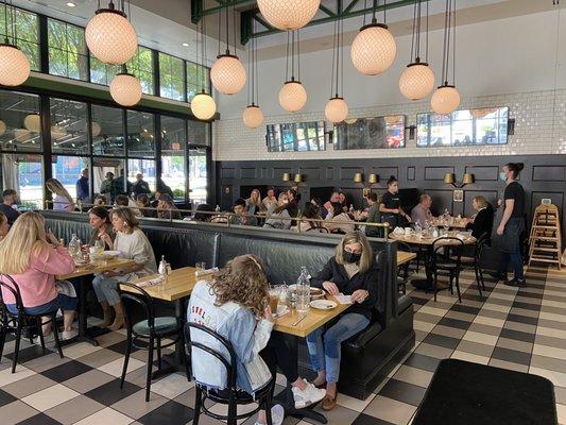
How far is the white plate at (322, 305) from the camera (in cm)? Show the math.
Opposite edges: (310, 304), (337, 304)
Physical size ≈ 19.2 cm
Size in the image = 337 − 310 = 27 px
Focal length ≈ 400 px
Distance = focal length × physical size / size in the image = 400 × 19.2 / 27 = 284.4 cm
